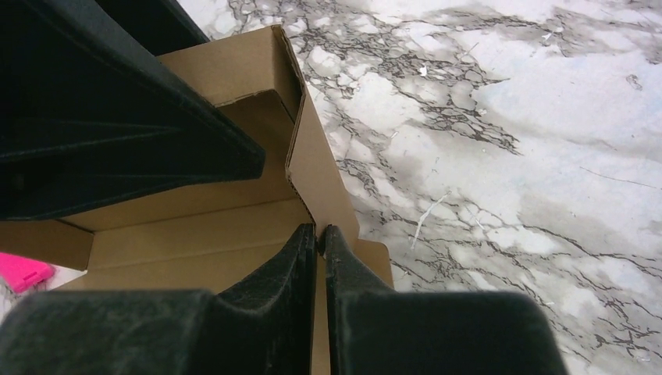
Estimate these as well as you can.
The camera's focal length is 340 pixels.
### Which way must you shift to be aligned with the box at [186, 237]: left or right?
Left

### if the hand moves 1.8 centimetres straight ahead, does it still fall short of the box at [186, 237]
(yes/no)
Yes

